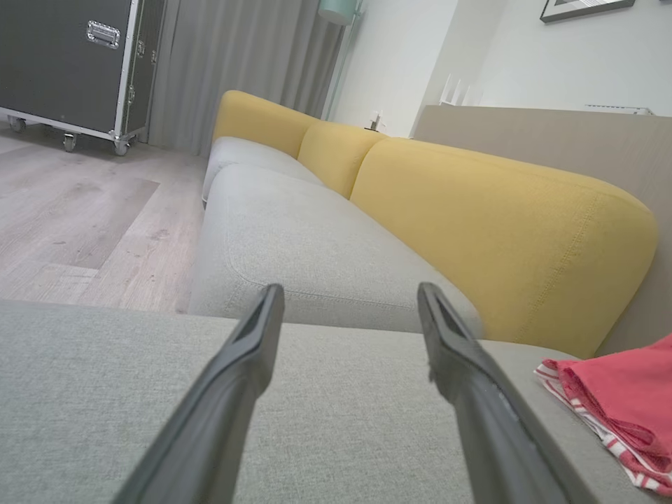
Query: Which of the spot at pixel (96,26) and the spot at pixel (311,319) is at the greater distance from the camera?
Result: The spot at pixel (96,26)
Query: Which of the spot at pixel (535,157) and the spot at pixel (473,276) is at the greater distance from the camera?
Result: The spot at pixel (535,157)
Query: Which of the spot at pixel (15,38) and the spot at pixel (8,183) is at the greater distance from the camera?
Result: The spot at pixel (15,38)
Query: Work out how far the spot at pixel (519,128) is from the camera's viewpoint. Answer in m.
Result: ~1.20 metres
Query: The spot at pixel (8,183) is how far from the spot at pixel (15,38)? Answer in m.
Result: ~1.02 metres
